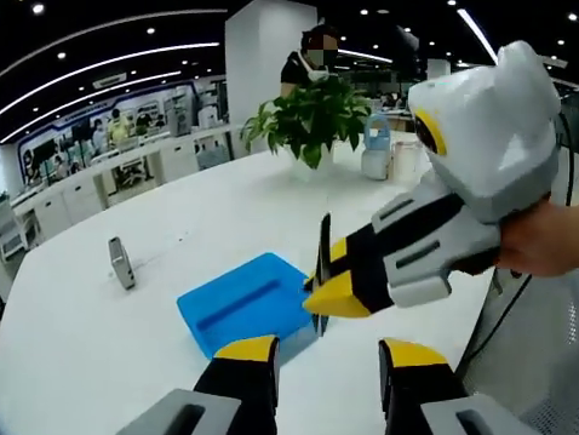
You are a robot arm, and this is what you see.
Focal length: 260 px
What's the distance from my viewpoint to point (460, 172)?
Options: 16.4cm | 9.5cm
9.5cm
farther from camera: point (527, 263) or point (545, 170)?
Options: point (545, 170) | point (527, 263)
point (527, 263)
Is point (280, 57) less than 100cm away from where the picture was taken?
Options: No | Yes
No
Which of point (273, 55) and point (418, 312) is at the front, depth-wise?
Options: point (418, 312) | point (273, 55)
point (418, 312)
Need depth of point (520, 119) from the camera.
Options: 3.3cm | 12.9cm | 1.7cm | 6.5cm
6.5cm
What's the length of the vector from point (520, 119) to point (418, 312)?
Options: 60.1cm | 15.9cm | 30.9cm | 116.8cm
30.9cm
